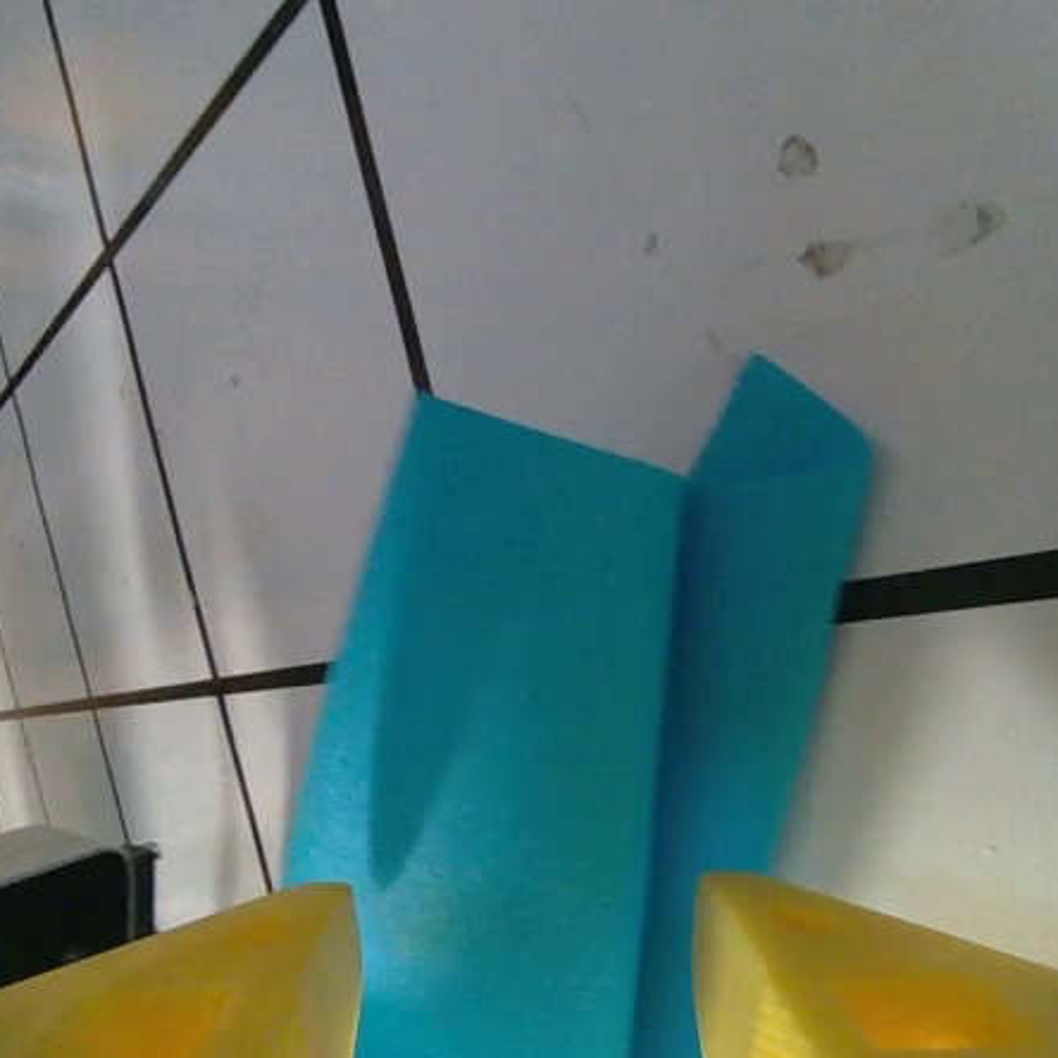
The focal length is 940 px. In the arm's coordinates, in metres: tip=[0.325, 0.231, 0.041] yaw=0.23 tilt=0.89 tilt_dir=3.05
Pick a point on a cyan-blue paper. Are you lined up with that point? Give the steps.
Cyan-blue paper: pixel (577, 680)
Where the gripper would land if it went straight down: (628, 874)
Offset right in the image ≈ -0.005 m
Offset up in the image ≈ 0.021 m
Image right, in the arm's axes = (cos(yaw), sin(yaw)) = (cos(0.23), sin(0.23)) = (0.974, 0.228)
Image up, in the arm's axes = (-sin(yaw), cos(yaw)) = (-0.228, 0.974)
Move = offset right × image right + offset up × image up = -0.005 × (0.974, 0.228) + 0.021 × (-0.228, 0.974) = (-0.010, 0.019) m
New position = tip + move = (0.325, 0.231) + (-0.010, 0.019) = (0.315, 0.250) m
Length of the move = √((-0.010)² + 0.019²) = 0.021 m
Lined up (within 0.02 m)? 0.021 ≥ 0.02, so no
